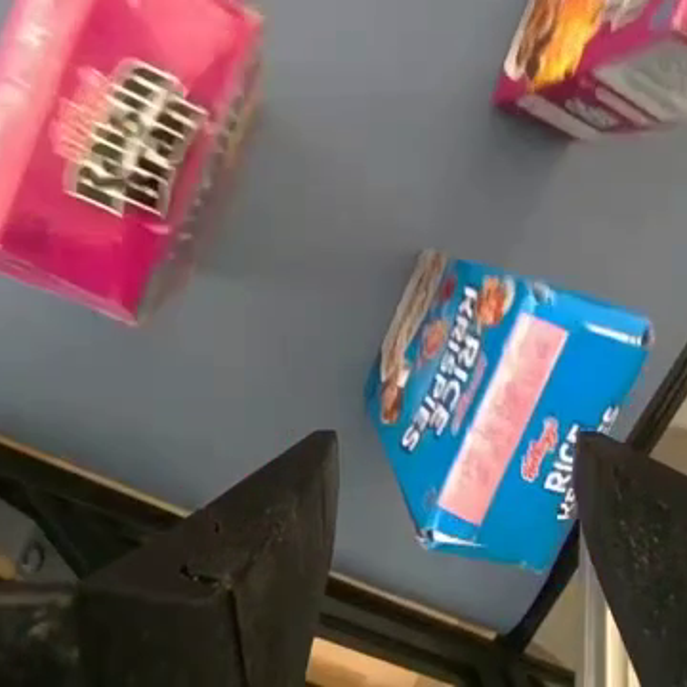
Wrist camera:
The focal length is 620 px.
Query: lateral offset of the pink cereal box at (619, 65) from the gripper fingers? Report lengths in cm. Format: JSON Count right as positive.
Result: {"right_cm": 5.2}
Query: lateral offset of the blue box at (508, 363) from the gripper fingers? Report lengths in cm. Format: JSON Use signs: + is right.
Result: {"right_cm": 1.6}
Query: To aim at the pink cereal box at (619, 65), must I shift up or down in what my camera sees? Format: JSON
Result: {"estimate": "up"}
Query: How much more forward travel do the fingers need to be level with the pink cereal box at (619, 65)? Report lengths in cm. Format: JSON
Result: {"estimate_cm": 9.9}
